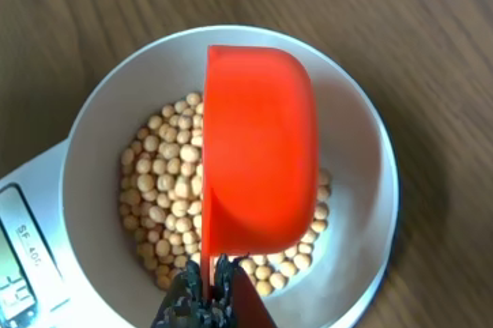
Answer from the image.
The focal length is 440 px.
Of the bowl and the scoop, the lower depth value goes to the scoop.
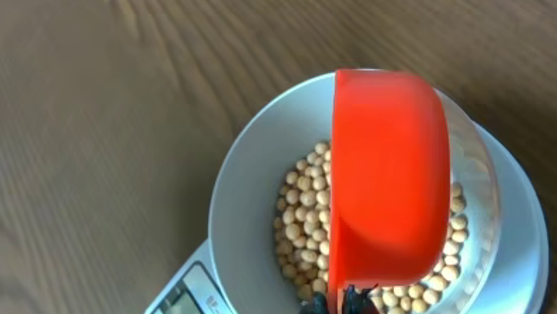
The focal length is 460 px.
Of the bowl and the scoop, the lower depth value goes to the scoop.
